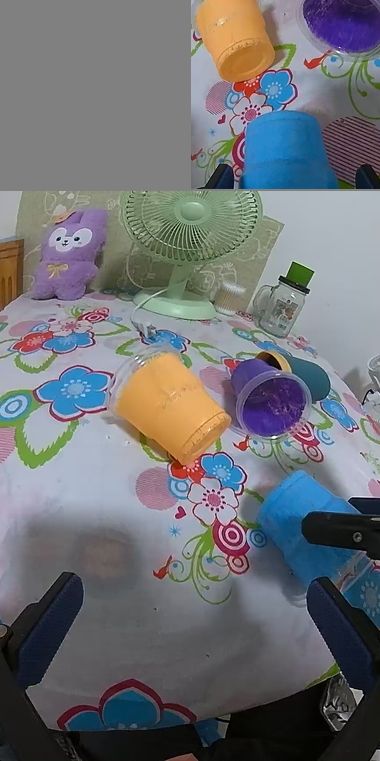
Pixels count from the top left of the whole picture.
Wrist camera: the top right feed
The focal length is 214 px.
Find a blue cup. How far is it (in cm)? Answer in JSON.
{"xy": [287, 173], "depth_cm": 10.4}
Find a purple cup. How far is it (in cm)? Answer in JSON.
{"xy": [344, 14], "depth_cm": 19.6}
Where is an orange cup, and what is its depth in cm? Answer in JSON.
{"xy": [234, 39], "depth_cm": 15.9}
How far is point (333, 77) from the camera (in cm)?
18.4
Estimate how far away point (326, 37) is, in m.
0.19
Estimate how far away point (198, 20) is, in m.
0.18
